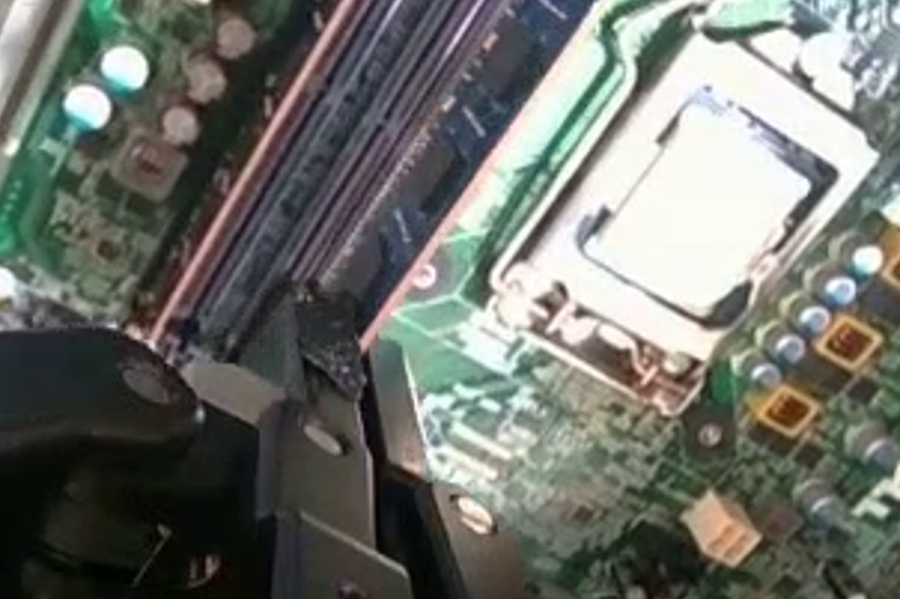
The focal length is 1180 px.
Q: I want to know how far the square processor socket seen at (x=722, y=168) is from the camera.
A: ~8.7 inches
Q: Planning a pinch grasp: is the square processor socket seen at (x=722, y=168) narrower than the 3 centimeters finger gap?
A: no
